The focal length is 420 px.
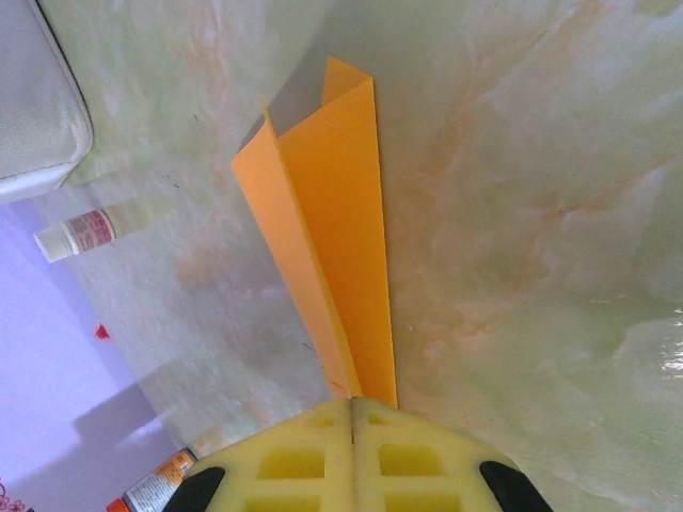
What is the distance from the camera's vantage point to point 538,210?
94 mm

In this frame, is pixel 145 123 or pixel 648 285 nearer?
pixel 648 285

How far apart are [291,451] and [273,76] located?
114 millimetres

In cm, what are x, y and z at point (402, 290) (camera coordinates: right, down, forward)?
(1.9, 1.1, 13.7)

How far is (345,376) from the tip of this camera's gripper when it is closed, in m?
0.081

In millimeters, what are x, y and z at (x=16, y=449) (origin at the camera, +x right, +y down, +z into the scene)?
(-476, 280, 597)

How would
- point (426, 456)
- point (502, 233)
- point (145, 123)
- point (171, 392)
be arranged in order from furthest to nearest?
point (171, 392)
point (145, 123)
point (502, 233)
point (426, 456)

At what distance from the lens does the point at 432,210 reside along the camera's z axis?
0.376ft

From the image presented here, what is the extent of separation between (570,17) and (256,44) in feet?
0.313

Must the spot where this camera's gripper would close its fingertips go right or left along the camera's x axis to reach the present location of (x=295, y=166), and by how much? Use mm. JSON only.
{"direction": "left", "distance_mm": 18}

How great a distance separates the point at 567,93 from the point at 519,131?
0.47 inches

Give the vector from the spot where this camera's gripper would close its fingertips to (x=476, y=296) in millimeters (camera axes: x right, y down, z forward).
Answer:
(35, -25, 24)

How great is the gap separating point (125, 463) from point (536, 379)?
0.746 m

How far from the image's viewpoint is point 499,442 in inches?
5.31

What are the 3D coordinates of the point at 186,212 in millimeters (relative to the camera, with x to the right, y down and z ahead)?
(-88, -24, 230)

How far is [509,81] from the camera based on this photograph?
0.087m

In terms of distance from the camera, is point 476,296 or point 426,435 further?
point 476,296

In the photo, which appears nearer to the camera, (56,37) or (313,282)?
(313,282)

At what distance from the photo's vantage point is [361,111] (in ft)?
0.377

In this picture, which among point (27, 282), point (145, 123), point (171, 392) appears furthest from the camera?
point (27, 282)

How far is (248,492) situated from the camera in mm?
58

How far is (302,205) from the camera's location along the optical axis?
14.3cm

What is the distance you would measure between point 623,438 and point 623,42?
0.092 meters

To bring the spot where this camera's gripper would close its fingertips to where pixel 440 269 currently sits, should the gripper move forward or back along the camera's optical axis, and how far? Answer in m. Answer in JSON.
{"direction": "forward", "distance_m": 0.029}

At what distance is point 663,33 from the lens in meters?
0.068

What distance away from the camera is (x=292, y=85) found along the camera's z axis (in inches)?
5.16

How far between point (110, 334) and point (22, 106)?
1.450 feet
